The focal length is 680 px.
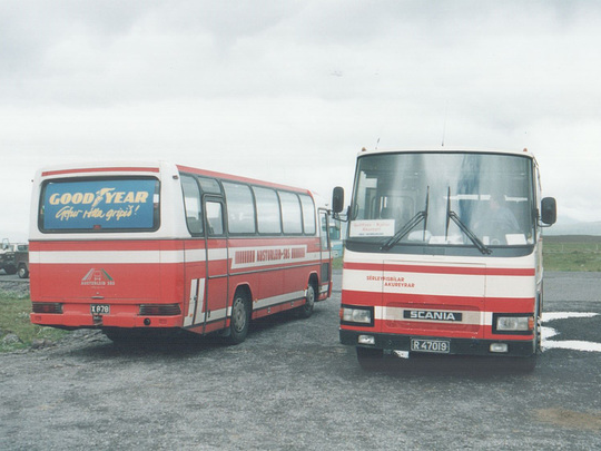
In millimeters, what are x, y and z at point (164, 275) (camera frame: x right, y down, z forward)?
(-1877, 690, 9393)

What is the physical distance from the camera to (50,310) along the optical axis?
991 centimetres

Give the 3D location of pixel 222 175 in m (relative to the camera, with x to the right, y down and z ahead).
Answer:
(-1.32, -0.84, 11.47)

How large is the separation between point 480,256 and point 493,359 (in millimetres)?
2498

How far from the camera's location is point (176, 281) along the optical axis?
30.8ft

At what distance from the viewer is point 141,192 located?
31.4ft

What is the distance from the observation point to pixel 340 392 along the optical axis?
7.77 metres

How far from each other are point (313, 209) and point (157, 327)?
692 cm

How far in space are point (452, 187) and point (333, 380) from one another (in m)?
2.78

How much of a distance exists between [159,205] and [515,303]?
192 inches

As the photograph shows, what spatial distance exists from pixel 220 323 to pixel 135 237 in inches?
84.9

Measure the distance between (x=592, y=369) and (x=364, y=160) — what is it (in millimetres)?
4245

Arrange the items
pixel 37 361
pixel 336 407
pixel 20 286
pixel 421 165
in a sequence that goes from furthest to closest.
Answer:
1. pixel 20 286
2. pixel 37 361
3. pixel 421 165
4. pixel 336 407

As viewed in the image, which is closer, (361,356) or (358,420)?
(358,420)

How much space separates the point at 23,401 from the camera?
24.1 ft

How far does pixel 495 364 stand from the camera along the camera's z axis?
31.0 ft

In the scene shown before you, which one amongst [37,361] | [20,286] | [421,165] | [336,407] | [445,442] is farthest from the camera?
[20,286]

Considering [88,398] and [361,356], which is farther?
[361,356]

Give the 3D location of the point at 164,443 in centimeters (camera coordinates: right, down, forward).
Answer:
(-116, 186, 580)

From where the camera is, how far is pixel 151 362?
9857 millimetres

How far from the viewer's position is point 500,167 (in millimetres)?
8227

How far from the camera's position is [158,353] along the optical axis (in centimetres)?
1067

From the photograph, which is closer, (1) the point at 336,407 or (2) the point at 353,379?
(1) the point at 336,407
